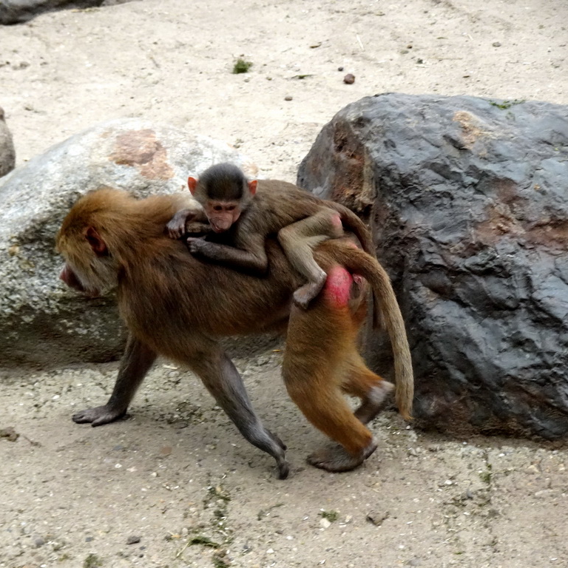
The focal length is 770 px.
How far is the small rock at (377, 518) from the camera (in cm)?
409.0
